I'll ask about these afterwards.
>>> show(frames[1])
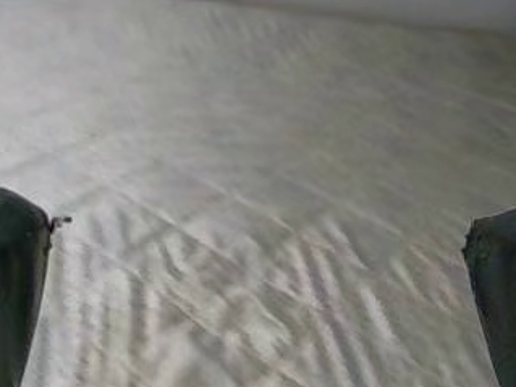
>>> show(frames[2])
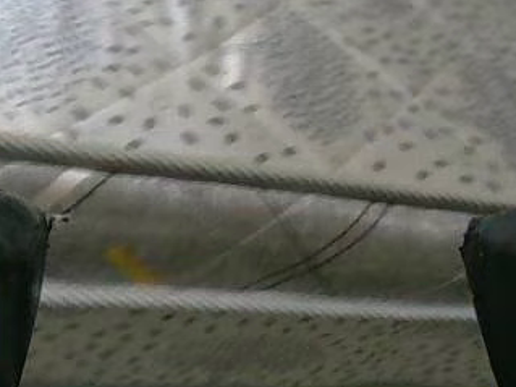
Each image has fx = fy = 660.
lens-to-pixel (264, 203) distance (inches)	13
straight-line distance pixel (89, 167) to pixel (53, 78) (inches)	2
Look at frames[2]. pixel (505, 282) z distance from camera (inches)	4
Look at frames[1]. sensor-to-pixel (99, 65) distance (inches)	40
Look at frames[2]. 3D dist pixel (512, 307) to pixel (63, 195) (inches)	9
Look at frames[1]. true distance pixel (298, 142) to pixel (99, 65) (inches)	13
